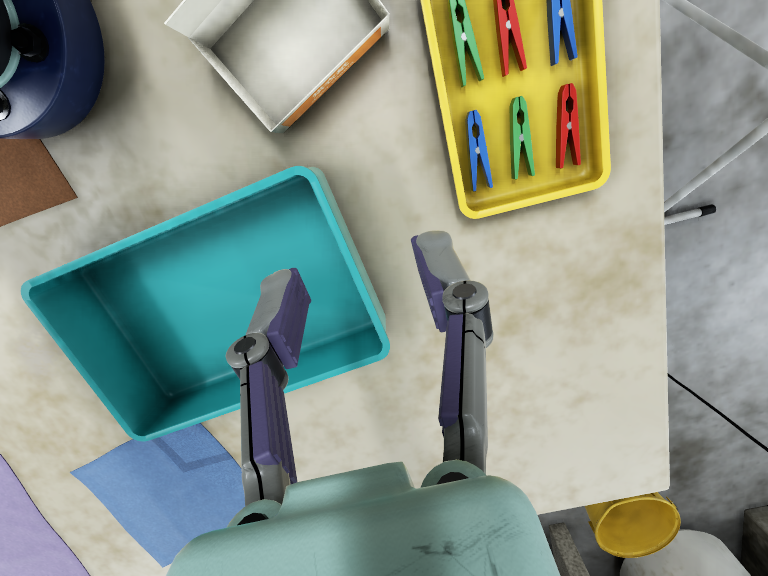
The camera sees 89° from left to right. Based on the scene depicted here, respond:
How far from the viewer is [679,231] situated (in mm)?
1224

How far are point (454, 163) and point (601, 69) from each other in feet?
0.455

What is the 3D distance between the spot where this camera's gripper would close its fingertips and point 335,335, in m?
0.311

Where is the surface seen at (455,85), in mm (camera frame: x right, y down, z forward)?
(64, -180, 347)

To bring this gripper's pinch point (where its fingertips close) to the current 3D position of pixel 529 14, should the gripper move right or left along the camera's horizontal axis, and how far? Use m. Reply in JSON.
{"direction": "right", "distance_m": 0.131}

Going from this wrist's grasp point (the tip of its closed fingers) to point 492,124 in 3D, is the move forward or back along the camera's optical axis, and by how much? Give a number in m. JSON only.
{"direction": "forward", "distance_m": 0.229}

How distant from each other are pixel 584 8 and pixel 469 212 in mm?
186

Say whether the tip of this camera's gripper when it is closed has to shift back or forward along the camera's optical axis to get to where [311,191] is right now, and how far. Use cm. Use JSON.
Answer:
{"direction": "forward", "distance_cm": 25.0}

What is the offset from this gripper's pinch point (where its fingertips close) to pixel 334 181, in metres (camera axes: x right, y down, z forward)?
(-0.040, -0.105, 0.249)

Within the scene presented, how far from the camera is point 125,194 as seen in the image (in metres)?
0.383

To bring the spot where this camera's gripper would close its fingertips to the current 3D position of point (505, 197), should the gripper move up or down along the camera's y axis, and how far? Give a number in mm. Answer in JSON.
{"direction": "up", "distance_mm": 89}

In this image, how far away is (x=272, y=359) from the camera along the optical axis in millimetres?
108

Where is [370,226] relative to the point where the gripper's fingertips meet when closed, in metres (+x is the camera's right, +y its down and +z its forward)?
(-0.006, -0.064, 0.265)

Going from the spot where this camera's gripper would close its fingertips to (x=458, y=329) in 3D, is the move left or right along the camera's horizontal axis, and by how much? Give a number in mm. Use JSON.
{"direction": "right", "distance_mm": 26}

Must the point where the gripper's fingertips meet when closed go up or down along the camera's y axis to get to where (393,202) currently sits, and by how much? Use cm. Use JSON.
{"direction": "up", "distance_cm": 8.6}

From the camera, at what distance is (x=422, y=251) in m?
0.125

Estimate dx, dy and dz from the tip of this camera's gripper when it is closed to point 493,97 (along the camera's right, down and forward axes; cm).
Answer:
(10.7, -17.3, 22.1)

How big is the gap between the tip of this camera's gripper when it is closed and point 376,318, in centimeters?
22.5

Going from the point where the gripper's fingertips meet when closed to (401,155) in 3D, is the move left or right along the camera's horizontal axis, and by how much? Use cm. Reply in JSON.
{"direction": "right", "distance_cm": 2.5}

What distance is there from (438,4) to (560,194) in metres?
0.194
